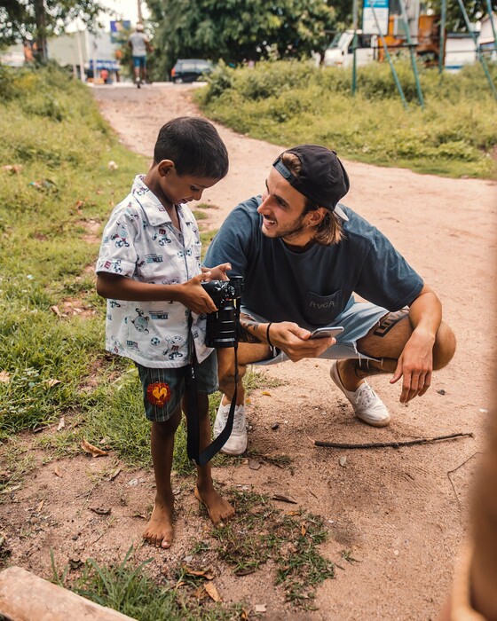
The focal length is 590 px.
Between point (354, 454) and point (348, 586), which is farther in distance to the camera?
point (354, 454)

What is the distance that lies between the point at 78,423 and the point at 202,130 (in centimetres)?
174

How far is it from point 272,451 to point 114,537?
0.92 metres

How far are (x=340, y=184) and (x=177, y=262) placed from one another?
90cm

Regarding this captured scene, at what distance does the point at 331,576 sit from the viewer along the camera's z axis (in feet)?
7.30

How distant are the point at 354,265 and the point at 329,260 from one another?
0.42 feet

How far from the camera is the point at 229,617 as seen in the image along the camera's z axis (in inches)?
80.8

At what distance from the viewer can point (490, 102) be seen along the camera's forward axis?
1259 cm

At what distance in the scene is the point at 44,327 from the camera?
3.81m

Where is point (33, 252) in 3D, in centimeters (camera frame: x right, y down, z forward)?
(-191, -52, 520)

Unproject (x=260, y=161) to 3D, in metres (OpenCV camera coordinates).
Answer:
(0.21, -2.60, 10.21)

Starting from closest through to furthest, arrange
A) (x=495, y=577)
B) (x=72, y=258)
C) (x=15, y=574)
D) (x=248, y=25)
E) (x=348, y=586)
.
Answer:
(x=495, y=577), (x=15, y=574), (x=348, y=586), (x=72, y=258), (x=248, y=25)

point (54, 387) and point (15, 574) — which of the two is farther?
point (54, 387)

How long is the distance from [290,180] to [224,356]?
83cm

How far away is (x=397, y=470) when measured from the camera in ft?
9.39

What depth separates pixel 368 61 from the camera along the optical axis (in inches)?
628

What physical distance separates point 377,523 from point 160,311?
1311mm

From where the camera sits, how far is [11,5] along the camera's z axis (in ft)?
45.1

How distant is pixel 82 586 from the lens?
211 cm

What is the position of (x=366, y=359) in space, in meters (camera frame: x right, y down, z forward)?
(0.61, 0.25, 3.02)

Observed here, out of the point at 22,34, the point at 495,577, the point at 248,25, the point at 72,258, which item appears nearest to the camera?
the point at 495,577

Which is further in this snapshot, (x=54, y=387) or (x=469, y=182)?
(x=469, y=182)

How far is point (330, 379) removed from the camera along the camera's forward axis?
3.74 metres
